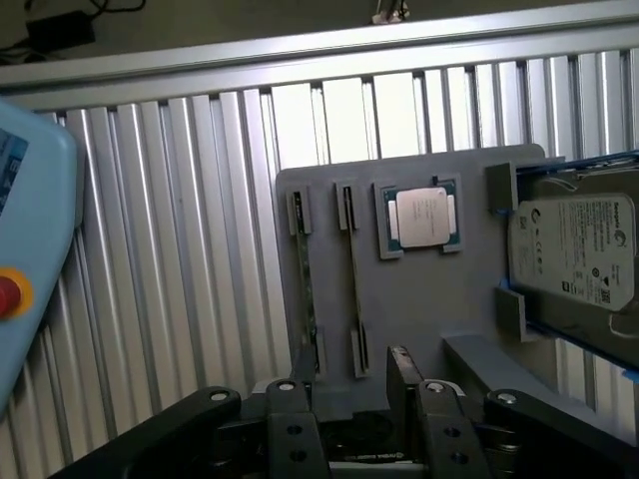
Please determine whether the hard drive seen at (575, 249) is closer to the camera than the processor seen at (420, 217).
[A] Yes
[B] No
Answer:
[A]
